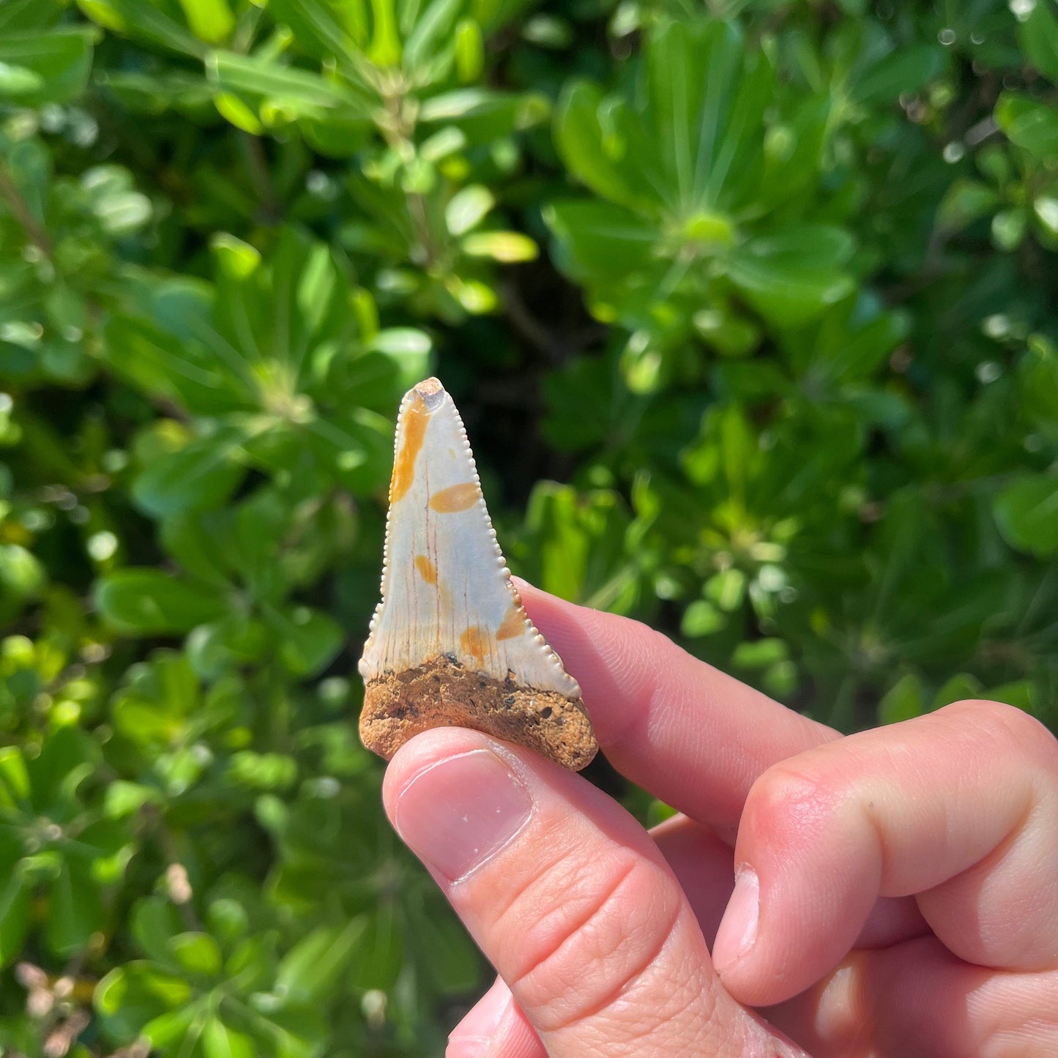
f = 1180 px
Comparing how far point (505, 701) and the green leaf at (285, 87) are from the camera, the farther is the green leaf at (285, 87).
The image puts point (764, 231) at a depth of 0.39 metres.
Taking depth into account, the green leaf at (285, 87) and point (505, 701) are 0.19 metres apart.
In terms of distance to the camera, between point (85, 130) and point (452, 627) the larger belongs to point (85, 130).
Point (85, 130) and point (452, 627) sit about 0.28 metres from each other.
